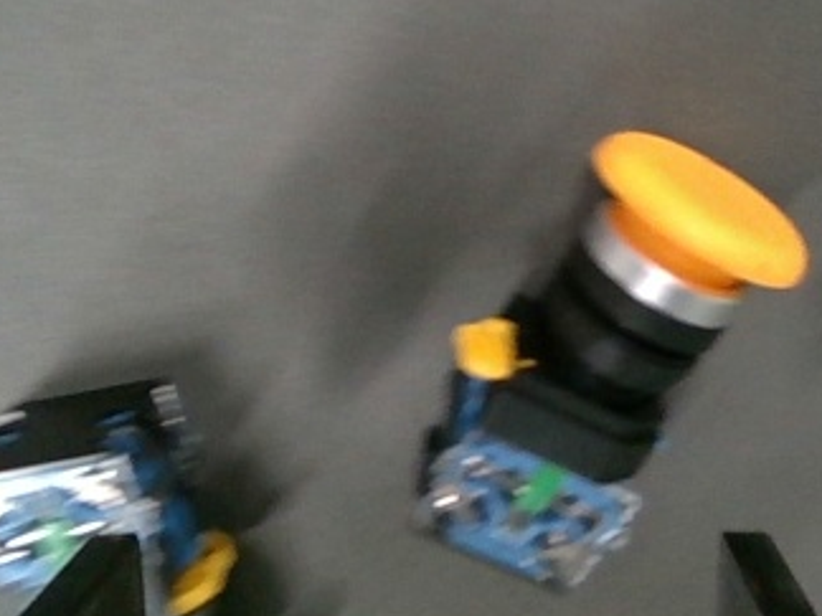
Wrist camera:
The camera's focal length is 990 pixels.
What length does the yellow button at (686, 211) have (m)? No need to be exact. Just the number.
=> 0.04
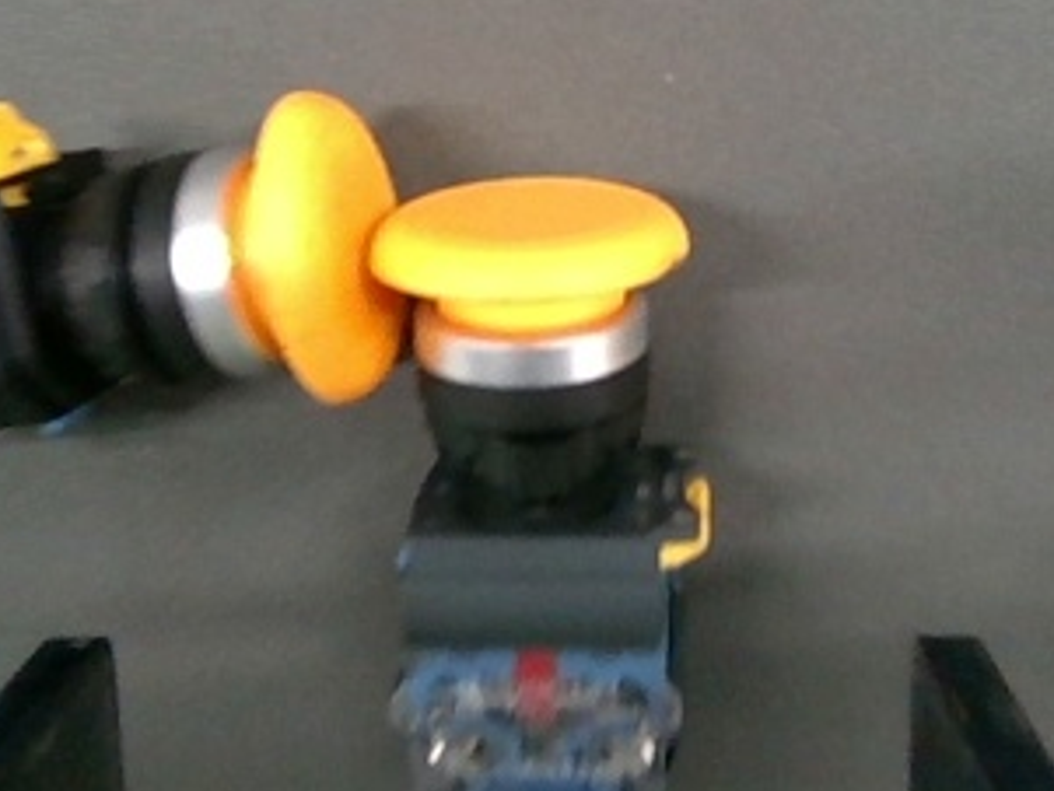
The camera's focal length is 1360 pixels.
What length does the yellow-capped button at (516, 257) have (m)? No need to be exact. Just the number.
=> 0.04
